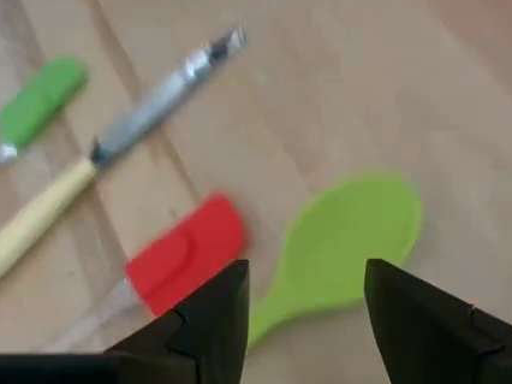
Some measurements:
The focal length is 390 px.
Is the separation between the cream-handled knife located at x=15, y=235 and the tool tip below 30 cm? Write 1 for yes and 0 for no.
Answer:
1
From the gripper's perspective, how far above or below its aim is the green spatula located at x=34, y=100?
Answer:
3.4 cm up.
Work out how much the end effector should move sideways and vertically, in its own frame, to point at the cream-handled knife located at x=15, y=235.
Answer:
14.4 cm to the left; 3.0 cm down.
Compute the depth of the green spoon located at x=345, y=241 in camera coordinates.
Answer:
15.0 cm.
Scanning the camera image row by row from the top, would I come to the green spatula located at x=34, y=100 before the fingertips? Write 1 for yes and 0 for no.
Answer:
1.
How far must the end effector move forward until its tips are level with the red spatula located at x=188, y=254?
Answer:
5.8 cm.
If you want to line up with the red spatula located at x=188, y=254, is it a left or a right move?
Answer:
Left.
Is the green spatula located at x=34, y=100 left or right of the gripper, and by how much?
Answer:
15.4 cm to the left.
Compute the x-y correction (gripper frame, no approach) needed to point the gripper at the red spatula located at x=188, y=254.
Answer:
4.7 cm to the left; 2.5 cm down.
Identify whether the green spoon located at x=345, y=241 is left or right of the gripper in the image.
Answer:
Right.
